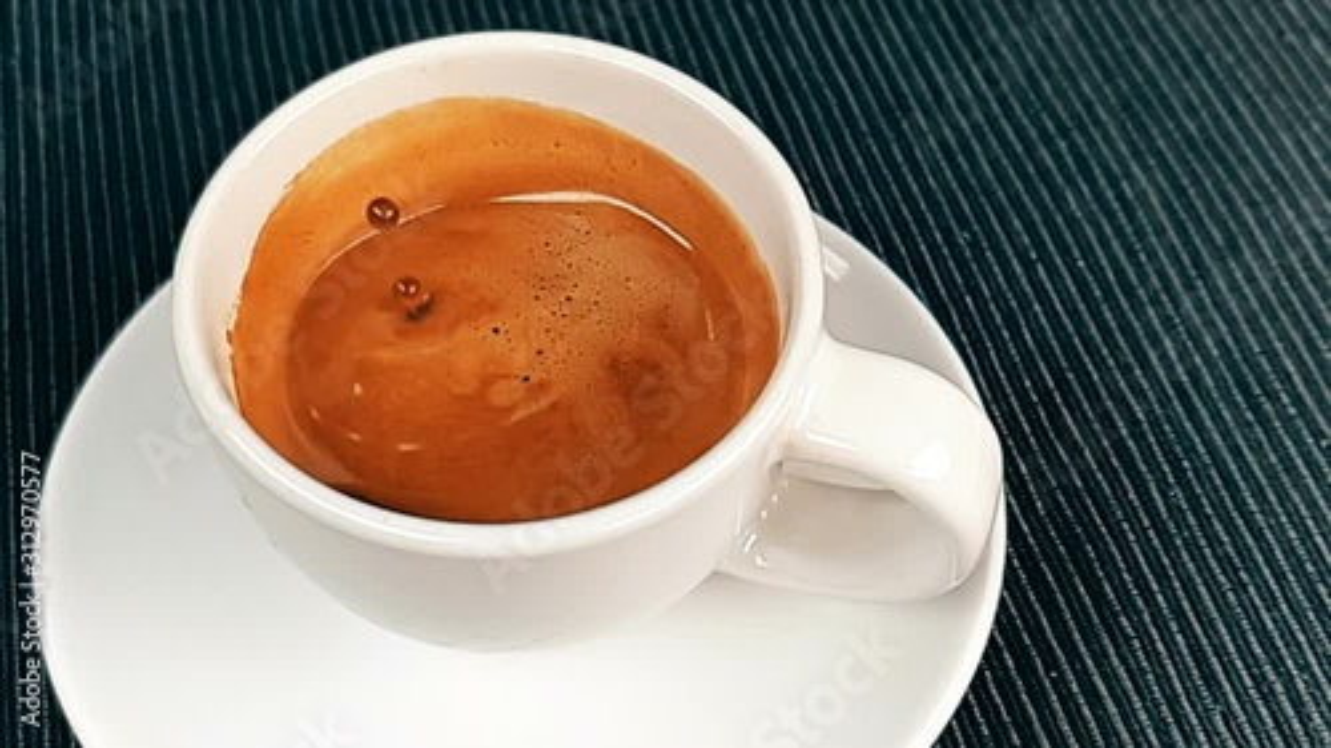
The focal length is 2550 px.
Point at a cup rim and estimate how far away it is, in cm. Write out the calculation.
Pixel: (493, 533)
Opposite edges: (179, 368), (818, 288)
Span in pixels = sqrt((818 - 179)**2 + (368 - 288)**2) = 644 px
Real span ~ 6.2 cm
Depth = focal length * real span / span in pixels = 2550 * 6.2 / 644 = 24.5 cm
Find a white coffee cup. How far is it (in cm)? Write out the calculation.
Pixel: (637, 528)
Opposite edges: (182, 248), (988, 520)
Span in pixels = sqrt((988 - 182)**2 + (520 - 248)**2) = 851 px
Real span ~ 8.5 cm
Depth = focal length * real span / span in pixels = 2550 * 8.5 / 851 = 25.5 cm
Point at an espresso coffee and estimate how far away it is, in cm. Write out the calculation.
Pixel: (499, 312)
Opposite edges: (238, 318), (775, 307)
Span in pixels = sqrt((775 - 238)**2 + (318 - 307)**2) = 537 px
Real span ~ 5.8 cm
Depth = focal length * real span / span in pixels = 2550 * 5.8 / 537 = 27.5 cm
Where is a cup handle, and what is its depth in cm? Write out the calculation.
Pixel: (877, 485)
Opposite edges: (799, 589), (951, 384)
Span in pixels = sqrt((951 - 799)**2 + (589 - 384)**2) = 255 px
Real span ~ 2.6 cm
Depth = focal length * real span / span in pixels = 2550 * 2.6 / 255 = 26.0 cm
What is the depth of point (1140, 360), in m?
0.32
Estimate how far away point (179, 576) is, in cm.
27.7
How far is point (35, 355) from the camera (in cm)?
31.3
